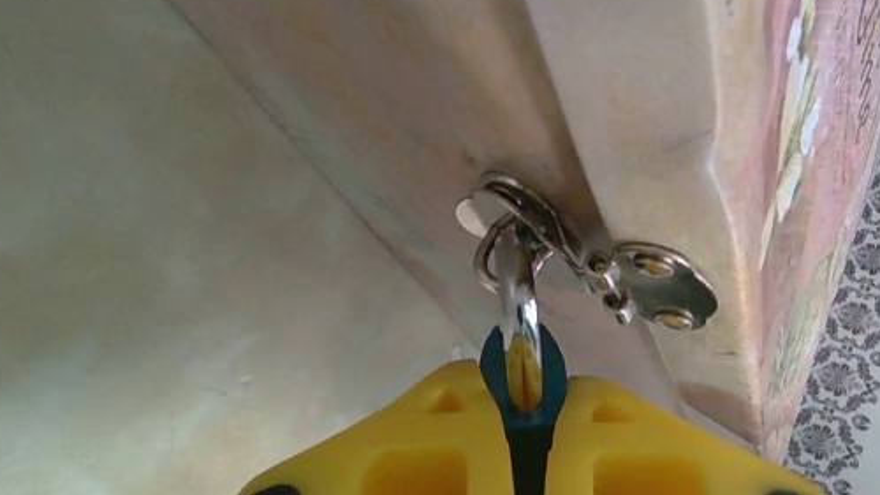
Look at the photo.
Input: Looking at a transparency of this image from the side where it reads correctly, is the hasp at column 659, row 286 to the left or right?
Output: Right
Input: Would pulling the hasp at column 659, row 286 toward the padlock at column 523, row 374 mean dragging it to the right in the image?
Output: No
